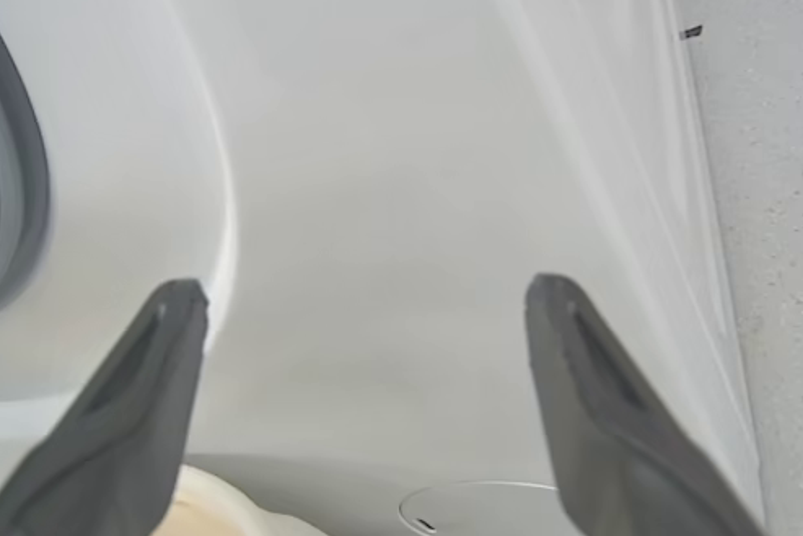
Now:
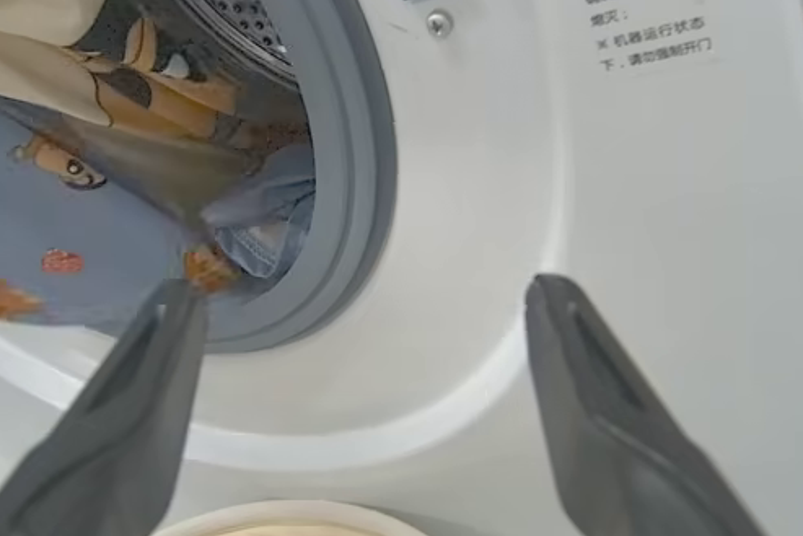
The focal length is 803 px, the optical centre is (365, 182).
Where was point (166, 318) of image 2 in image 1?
on the gripper
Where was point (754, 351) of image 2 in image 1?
[479, 201]
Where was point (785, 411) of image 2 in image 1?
[536, 264]
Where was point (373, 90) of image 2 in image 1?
out of view
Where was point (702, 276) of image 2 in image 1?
[387, 119]
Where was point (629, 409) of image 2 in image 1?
on the gripper
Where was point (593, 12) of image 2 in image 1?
out of view
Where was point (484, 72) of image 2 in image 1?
out of view
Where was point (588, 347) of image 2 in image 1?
on the gripper
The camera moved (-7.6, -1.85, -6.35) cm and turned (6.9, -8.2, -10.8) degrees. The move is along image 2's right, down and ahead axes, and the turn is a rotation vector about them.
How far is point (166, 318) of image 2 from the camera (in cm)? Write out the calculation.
Match in image 1: it moves with the camera, so can't triangulate
Depth: about 9.4 cm
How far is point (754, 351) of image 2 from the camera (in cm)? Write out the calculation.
Match in image 1: (479, 201)
Lens distortion: small
Corrected for the turn = (479, 201) rotated by (-6.9, 8.2, 10.8) degrees = (586, 333)
Disparity in x = 586 - 754 = -168 px
Pixels from centre = 586 - 365 = 221 px
Depth = (focal length * move right - pixels from centre * move ahead) / disparity = (803 * (-7.6) - 221 * (-6.35)) / (-168) = (-6102.8 - (-1403.35)) / (-168) = -4699.45 / (-168) = 28.0 cm
